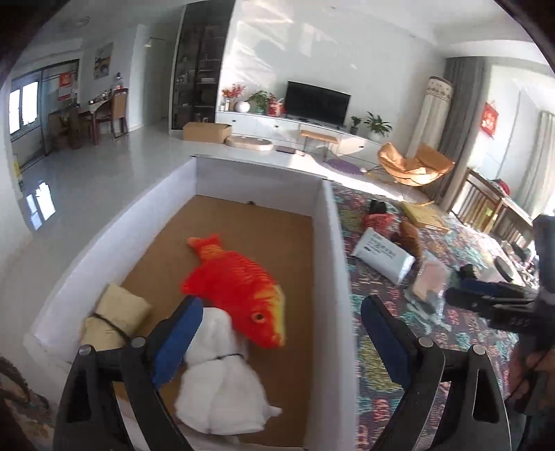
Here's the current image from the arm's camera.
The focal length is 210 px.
Distance of the white box near (330,250) from camera < 10 cm? Write 1 for yes and 0 for no.
=> 0
Determine whether the spot at pixel (437,102) is positioned farther from the camera than the spot at pixel (274,236). Write 1 for yes and 0 for no.
=> 1
How far from the camera would you say the spot at pixel (130,280) is?
=> I'd estimate 26.0 cm.
Find the difference in distance from the camera, the spot at pixel (224,178) versus the spot at pixel (362,287).
=> Close to 9.5 cm.
Which has the larger depth value, the spot at pixel (435,378) or the spot at pixel (281,224)?
=> It's the spot at pixel (281,224).
I need the actual distance from the spot at pixel (281,224) to the white box near (330,250), not the on-screen one.
=> I'd say 18.7 cm.
